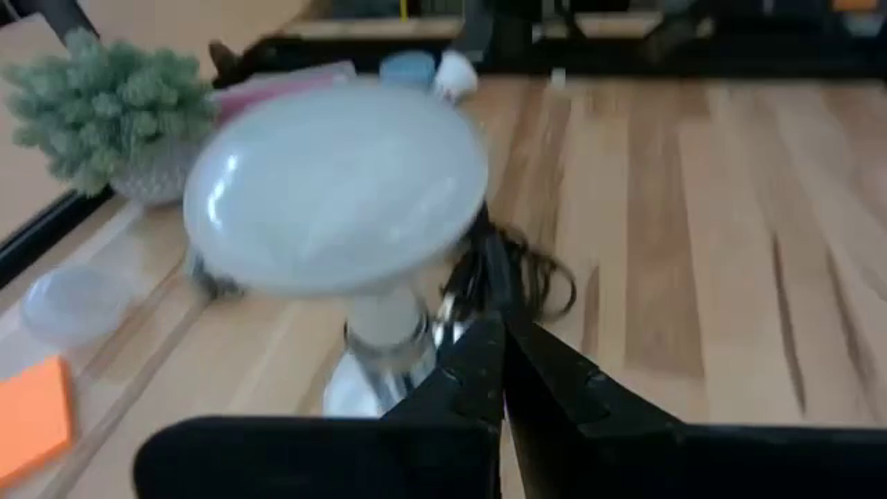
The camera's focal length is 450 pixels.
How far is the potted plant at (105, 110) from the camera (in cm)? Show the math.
Physical span ≈ 12.2 cm
Edge pixels: (86, 193), (121, 43)
Apparent span = sqrt((121 - 86)^2 + (193 - 43)^2) = 154 px
Distance = focal length * physical span / apparent span = 450 * 12.2 / 154 = 35.6 cm
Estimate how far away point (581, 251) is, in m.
0.33
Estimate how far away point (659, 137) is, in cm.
41.0
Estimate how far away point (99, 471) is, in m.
0.25
